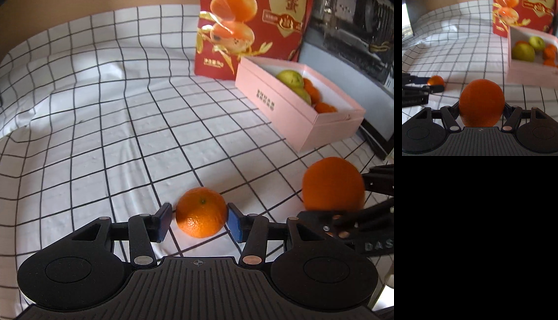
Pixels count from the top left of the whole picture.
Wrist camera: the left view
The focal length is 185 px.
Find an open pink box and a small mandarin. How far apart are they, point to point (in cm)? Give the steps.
Open pink box: at (290, 115), depth ≈ 22.8 cm
Small mandarin: at (201, 212), depth ≈ 12.0 cm
Difference across the image ≈ 16.1 cm
Depth difference = 22.8 - 12.0 = 10.8 cm
Straight-line distance = √(difference across the image² + depth difference²) = √(16.1² + 10.8²) = 19.4 cm
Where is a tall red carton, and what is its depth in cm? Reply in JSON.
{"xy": [246, 37], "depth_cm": 28.5}
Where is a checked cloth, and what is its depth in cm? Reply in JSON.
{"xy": [98, 123], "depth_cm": 24.9}
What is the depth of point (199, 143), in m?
0.230
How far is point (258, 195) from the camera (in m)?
0.186
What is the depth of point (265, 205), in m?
0.178
